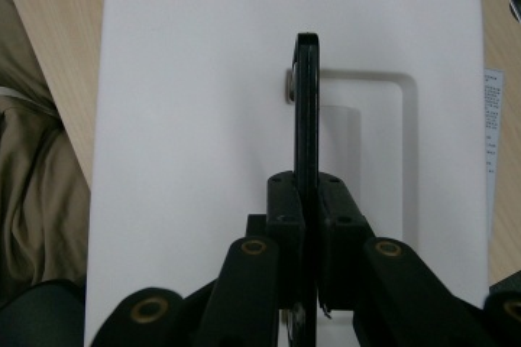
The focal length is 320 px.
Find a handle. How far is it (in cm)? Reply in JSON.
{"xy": [307, 109], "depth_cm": 9.2}
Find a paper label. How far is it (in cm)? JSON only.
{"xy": [492, 123], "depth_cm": 24.0}
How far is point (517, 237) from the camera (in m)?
0.32
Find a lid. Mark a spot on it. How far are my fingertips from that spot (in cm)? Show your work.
Where the fingertips would meet: pixel (296, 191), depth ≈ 11.2 cm
Lid: pixel (183, 145), depth ≈ 14.4 cm
Ahead = object depth - fingertip depth = 14.4 - 11.2 = 3.2 cm
Right of the fingertips ≈ -4.9 cm
Down from the fingertips ≈ -1.9 cm
Total distance = sqrt(ahead^2 + right^2 + down^2) = sqrt(3.2^2 + (-4.9)^2 + (-1.9)^2) = 6.2 cm
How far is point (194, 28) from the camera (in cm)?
14.6
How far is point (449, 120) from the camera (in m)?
0.14
